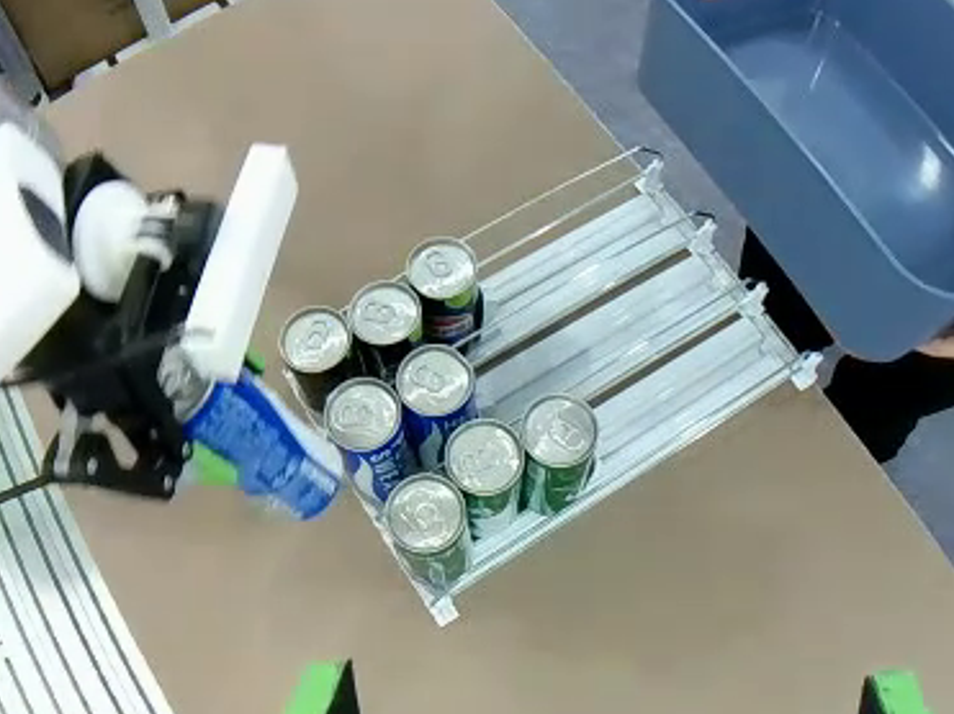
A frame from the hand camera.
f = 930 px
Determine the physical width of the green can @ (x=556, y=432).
45mm
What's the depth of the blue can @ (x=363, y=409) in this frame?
594mm
